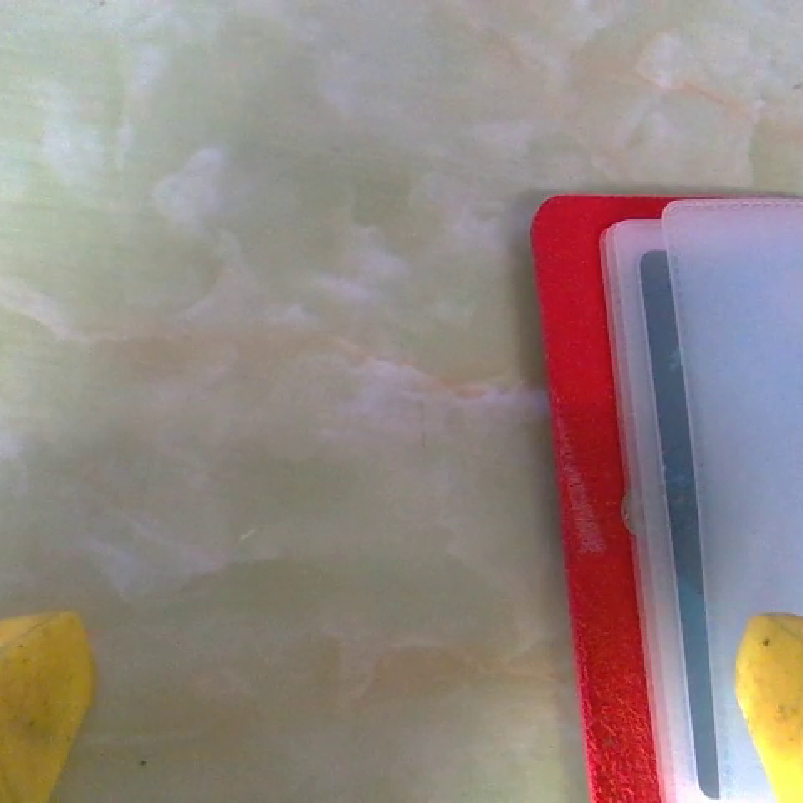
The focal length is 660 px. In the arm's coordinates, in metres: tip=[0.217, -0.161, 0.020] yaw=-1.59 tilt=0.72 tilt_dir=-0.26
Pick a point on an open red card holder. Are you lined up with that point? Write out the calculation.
Open red card holder: pixel (577, 502)
Where the gripper would land if lowered straight down: (397, 599)
Gap right in the image ≈ 0.028 m
Gap up in the image ≈ 0.016 m
Image right, in the arm's axes = (cos(yaw), sin(yaw)) = (cos(-1.59), sin(-1.59)) = (-0.019, -1.000)
Image up, in the arm's axes = (-sin(yaw), cos(yaw)) = (1.000, -0.019)
Move = gap right × image right + gap up × image up = 0.028 × (-0.019, -1.000) + 0.016 × (1.000, -0.019) = (0.015, -0.028) m
Goal = tip + move = (0.217, -0.161) + (0.015, -0.028) = (0.232, -0.189) m
Distance to move = √(0.015² + (-0.028)²) = 0.032 m
Lined up (within 0.02 m)? 0.032 ≥ 0.02, so no
